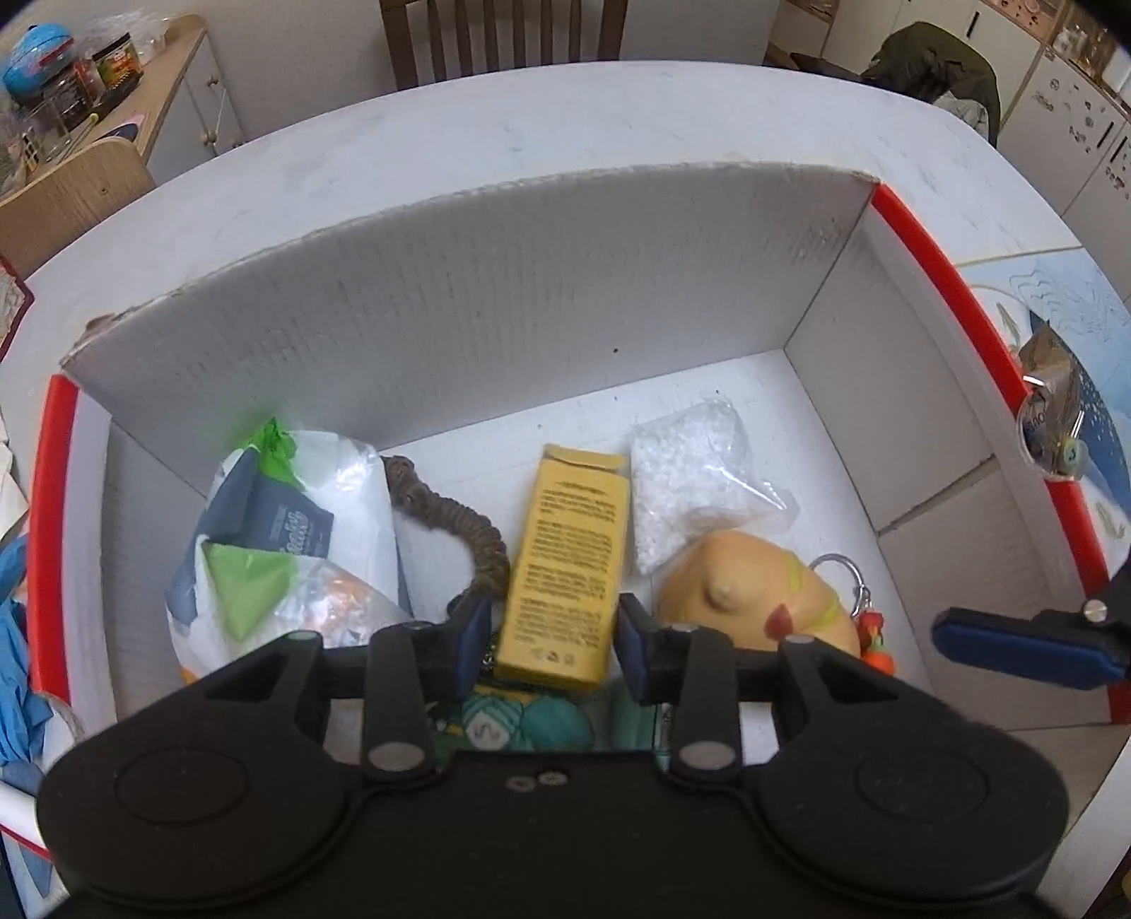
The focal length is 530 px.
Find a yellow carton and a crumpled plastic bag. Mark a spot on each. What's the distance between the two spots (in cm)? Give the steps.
Yellow carton: pixel (565, 565), depth ≈ 15.0 cm
Crumpled plastic bag: pixel (282, 536), depth ≈ 13.5 cm
Offset across the image ≈ 8.1 cm
Depth offset = 15.0 - 13.5 = 1.5 cm
Total distance = sqrt(offset across the image^2 + depth offset^2) = sqrt(8.1^2 + 1.5^2) = 8.2 cm
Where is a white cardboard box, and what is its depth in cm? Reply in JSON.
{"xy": [452, 311], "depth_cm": 15.0}
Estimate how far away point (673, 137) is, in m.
0.303
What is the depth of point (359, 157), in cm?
28.4
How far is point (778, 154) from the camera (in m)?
0.307
